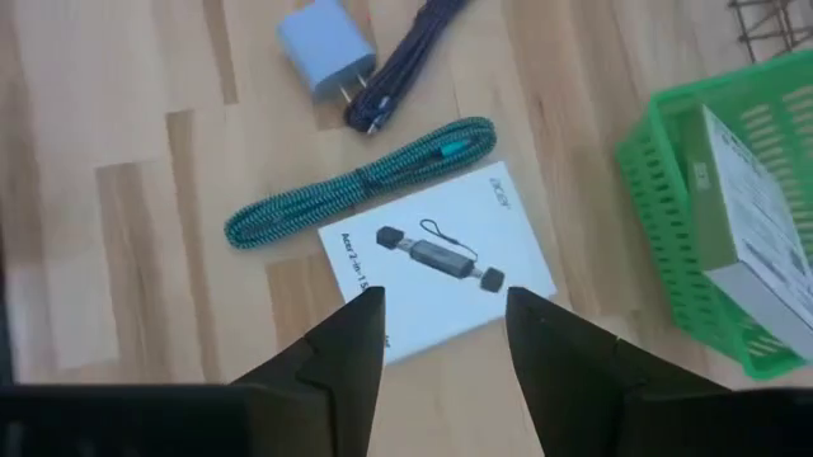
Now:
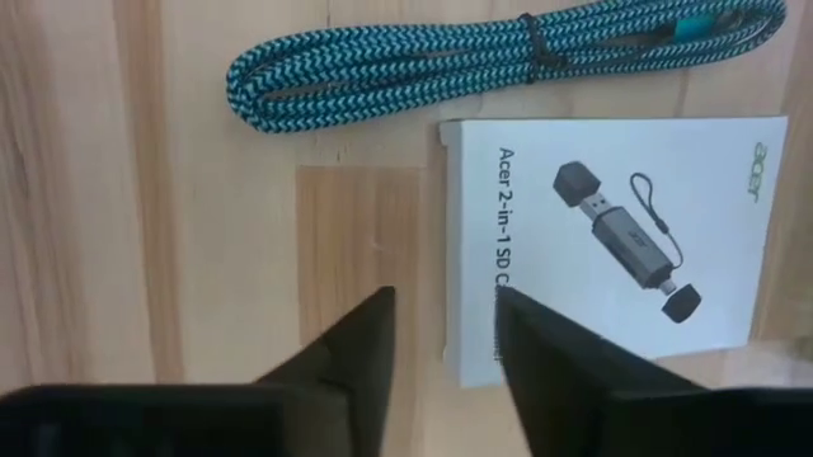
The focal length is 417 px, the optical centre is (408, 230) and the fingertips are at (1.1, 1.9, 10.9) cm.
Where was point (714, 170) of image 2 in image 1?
[474, 203]
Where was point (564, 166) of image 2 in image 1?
[379, 231]
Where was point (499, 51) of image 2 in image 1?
[346, 187]
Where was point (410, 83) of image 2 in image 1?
[309, 211]
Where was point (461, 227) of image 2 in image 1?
[336, 277]
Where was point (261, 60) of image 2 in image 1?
[237, 218]
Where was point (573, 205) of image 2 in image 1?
[393, 248]
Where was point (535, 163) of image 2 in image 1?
[362, 235]
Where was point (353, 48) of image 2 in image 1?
[278, 203]
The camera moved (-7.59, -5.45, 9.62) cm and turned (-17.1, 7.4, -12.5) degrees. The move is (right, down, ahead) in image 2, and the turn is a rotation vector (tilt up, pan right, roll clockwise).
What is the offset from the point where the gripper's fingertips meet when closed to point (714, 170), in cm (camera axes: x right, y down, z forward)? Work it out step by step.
In image 1: (474, 203)
Lens distortion: small
Corrected for the turn = (474, 203) rotated by (17.1, -7.4, 12.5) degrees = (441, 84)
Shift in x = 441 - 714 = -273 px
Pixels from centre = 441 - 408 = 33 px
Depth = (focal length × move right - pixels from centre × move ahead) / shift = (417 × (-7.59) - 33 × 9.62) / (-273) = (-3165.03 - 317.46) / (-273) = -3482.49 / (-273) = 12.8 cm
Right of the camera = (x - centre x) × depth / focal length = (714 - 408) × 12.8 / 417 = 9.4 cm
Down from the camera = (y - centre y) × depth / focal length = (170 - 230) × 12.8 / 417 = -1.8 cm
Offset = (right, down, depth) - fingertips = (9.4, -1.8, 12.8) - (1.1, 1.9, 10.9) = (8.3, -3.7, 1.9) cm
Between the fingers? no
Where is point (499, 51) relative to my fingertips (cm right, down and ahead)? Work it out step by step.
In image 1: (346, 187)
Lens distortion: small
Corrected for the turn = (346, 187) rotated by (17.1, -7.4, 12.5) degrees = (308, 30)
Shift in x = 308 - 499 = -191 px
Pixels from centre = 308 - 408 = -100 px
Depth = (focal length × move right - pixels from centre × move ahead) / shift = (417 × (-7.59) - (-100) × 9.62) / (-191) = (-3165.03 - (-962)) / (-191) = -2203.03 / (-191) = 11.5 cm
Right of the camera = (x - centre x) × depth / focal length = (499 - 408) × 11.5 / 417 = 2.5 cm
Down from the camera = (y - centre y) × depth / focal length = (51 - 230) × 11.5 / 417 = -4.9 cm
Offset = (right, down, depth) - fingertips = (2.5, -4.9, 11.5) - (1.1, 1.9, 10.9) = (1.4, -6.8, 0.6) cm
Between the fingers? no
